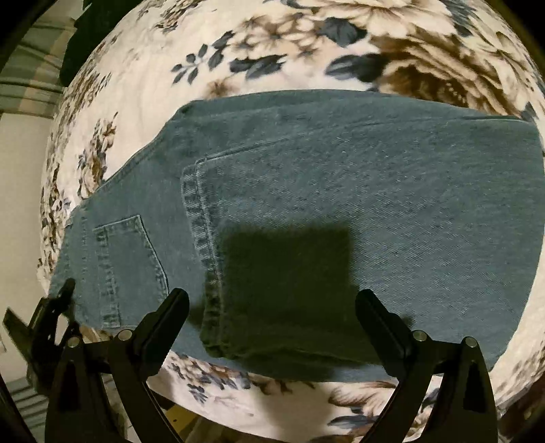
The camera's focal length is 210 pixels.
**is the point at (233, 266) more distant from the lens than the blue denim pants at (341, 191)
Return a boolean.**
True

**How far does the point at (396, 193) lie from the point of view of this shot?**
Measured from the camera, the point at (396, 193) is 10.7 centimeters away.

**Find the distance between the point at (362, 209) and the blue denim pants at (341, 191).**
Straight-line distance, the point at (362, 209) to the blue denim pants at (341, 191): 1.7 centimeters.

**Which has the lower depth value, the point at (255, 289) or the point at (362, 209)?**
Of the point at (255, 289) and the point at (362, 209), the camera is closer to the point at (362, 209).

